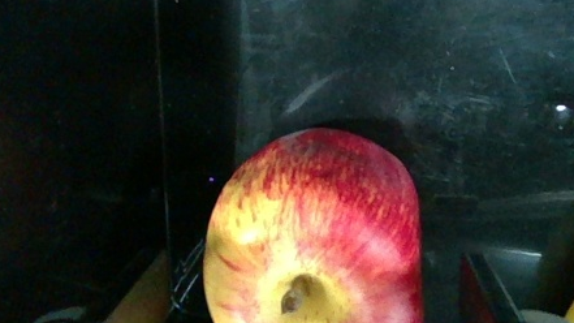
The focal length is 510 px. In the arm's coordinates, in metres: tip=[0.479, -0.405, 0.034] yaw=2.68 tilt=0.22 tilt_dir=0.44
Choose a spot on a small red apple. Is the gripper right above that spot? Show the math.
Small red apple: pixel (315, 255)
Where the gripper would land: (313, 279)
Gap right in the image ≈ 0.006 m
Gap up in the image ≈ 0.028 m
Image right, in the arm's axes = (cos(yaw), sin(yaw)) = (cos(2.68), sin(2.68)) = (-0.895, 0.445)
Image up, in the arm's axes = (-sin(yaw), cos(yaw)) = (-0.445, -0.895)
Move = gap right * image right + gap up * image up = 0.006 * (-0.895, 0.445) + 0.028 * (-0.445, -0.895) = (-0.018, -0.022) m
Target = tip + move = (0.479, -0.405) + (-0.018, -0.022) = (0.461, -0.427) m
Length of the move = sqrt((-0.018)^2 + (-0.022)^2) = 0.028 m
Lined up (within 0.02 m)? 0.028 >= 0.02, so no
